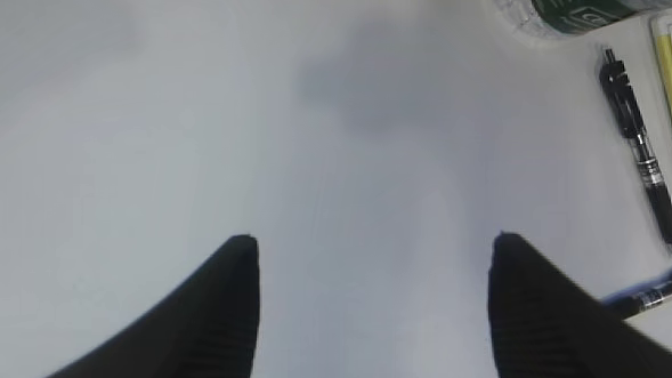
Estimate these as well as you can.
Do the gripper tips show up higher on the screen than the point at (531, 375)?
Yes.
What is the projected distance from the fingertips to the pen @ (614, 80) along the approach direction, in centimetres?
23.9 centimetres forward.
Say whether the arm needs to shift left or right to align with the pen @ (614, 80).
Looks like right.
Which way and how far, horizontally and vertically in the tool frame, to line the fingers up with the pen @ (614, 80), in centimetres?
You'd move 15.1 centimetres right and 2.6 centimetres down.
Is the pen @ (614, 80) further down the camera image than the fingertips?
No.
